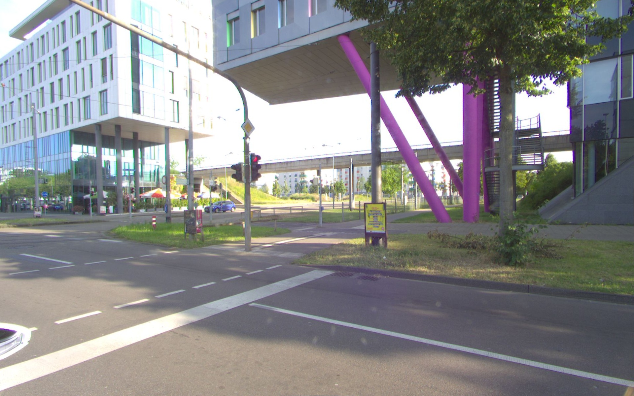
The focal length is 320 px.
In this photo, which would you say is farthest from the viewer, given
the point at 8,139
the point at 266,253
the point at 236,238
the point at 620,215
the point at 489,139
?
the point at 8,139

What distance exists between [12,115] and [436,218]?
6908 centimetres

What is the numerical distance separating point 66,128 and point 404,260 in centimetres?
5157

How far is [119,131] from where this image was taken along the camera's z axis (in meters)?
40.0

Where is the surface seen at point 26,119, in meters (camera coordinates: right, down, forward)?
(-45.65, -12.72, 50.93)

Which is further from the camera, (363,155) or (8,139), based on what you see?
(8,139)

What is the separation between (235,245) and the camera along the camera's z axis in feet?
37.7

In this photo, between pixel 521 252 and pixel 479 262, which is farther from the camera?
pixel 479 262

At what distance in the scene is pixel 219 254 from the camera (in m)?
9.69

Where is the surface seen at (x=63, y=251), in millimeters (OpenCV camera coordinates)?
(-7727, 1404, 9886)

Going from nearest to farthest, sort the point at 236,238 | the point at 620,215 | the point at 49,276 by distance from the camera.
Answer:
the point at 49,276 → the point at 236,238 → the point at 620,215

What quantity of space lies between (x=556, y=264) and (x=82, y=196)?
176ft

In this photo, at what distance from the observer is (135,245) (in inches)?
450

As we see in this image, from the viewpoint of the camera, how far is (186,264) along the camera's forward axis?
8211 millimetres

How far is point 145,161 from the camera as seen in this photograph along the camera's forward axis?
167 feet

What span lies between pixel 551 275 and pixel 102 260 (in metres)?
10.5

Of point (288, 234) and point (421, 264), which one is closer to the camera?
point (421, 264)

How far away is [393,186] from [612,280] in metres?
54.4

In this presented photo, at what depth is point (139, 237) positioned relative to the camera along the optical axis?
1304 centimetres

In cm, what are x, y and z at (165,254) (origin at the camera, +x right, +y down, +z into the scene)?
(-452, 145, 965)

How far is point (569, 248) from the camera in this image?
368 inches

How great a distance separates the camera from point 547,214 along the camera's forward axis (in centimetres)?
2023

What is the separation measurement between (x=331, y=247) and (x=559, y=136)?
33641mm
